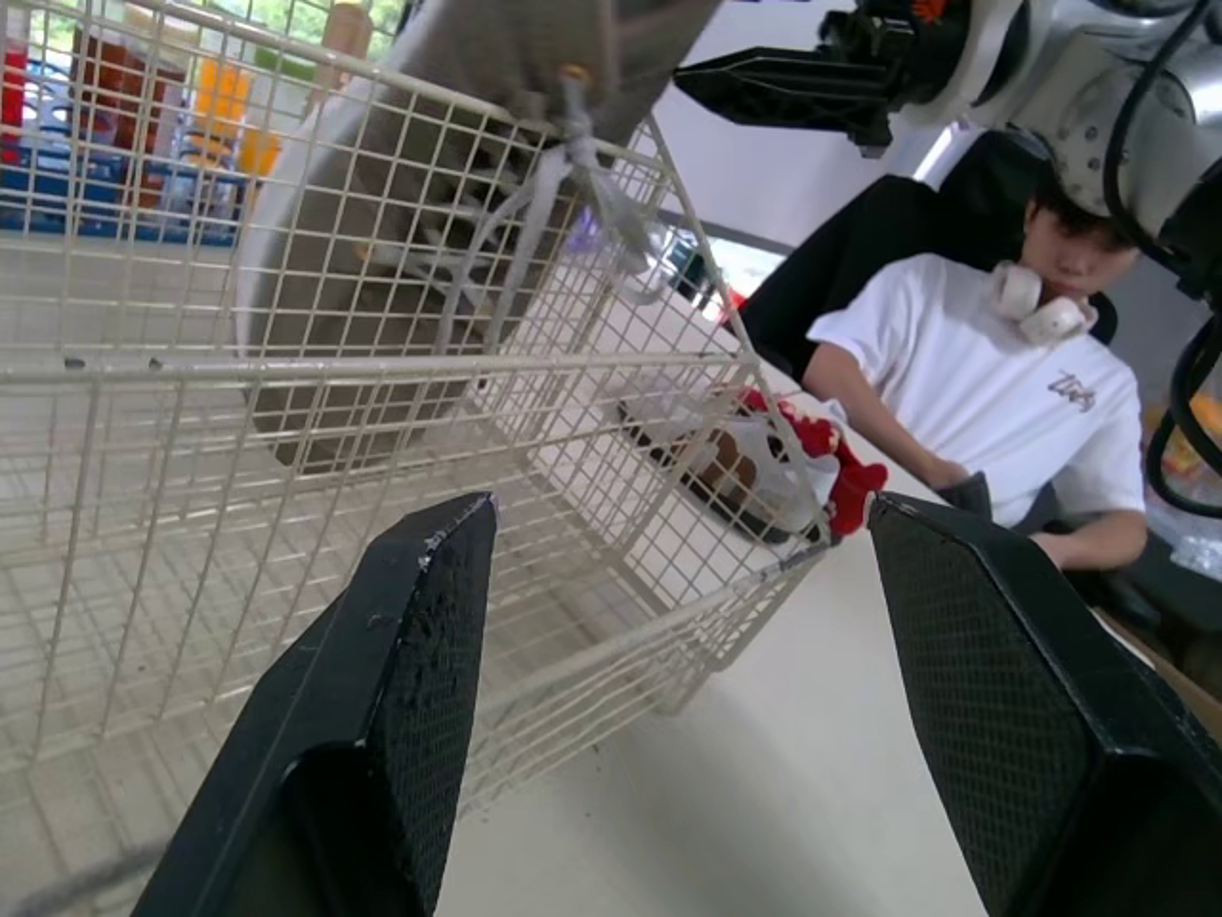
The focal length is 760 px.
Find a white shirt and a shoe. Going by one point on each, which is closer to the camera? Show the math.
White shirt: at (1028, 415), depth ~ 113.7 cm
Shoe: at (379, 239), depth ~ 25.3 cm
Depths: 25.3 < 113.7
Answer: shoe
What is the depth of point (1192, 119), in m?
0.264
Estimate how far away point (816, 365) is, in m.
1.187
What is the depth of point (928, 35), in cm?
27.8
